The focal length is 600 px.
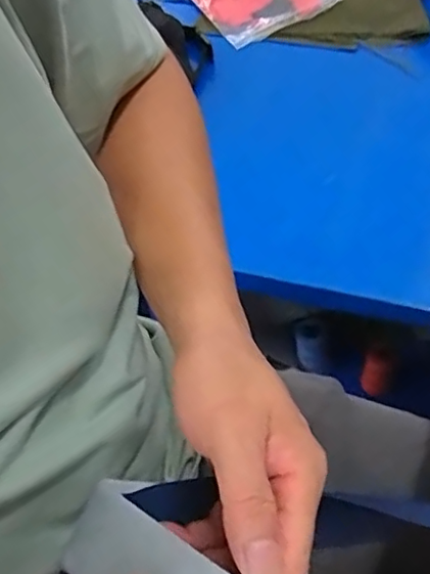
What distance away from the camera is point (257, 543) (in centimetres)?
23.5

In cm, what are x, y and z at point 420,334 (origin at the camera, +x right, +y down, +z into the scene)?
(40.2, 9.2, 116.2)

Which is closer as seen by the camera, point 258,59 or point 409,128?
point 409,128

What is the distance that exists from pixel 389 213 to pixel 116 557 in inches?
22.60

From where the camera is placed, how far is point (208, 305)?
0.306 metres

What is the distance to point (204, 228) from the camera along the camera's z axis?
0.347 m

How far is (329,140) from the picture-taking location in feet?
2.851

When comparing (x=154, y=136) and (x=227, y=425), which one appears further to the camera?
(x=154, y=136)

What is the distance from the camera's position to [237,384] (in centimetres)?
26.4

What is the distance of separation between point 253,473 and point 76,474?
114 millimetres

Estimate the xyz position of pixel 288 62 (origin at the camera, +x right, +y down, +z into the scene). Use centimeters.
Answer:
(11.7, -35.4, 95.5)

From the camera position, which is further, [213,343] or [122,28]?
[122,28]

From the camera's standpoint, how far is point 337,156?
2.780ft

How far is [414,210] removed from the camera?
719mm

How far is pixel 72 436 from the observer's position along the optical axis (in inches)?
12.81

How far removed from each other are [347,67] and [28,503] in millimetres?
819

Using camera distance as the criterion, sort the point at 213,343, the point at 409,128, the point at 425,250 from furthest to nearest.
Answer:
the point at 409,128
the point at 425,250
the point at 213,343

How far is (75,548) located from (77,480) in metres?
0.049

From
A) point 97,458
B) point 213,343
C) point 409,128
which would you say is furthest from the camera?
point 409,128

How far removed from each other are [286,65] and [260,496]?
0.842 m

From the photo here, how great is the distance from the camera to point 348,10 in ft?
3.188

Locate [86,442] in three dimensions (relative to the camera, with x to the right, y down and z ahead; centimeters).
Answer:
(-7.0, 8.4, 32.8)

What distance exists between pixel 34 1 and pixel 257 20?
30.95 inches
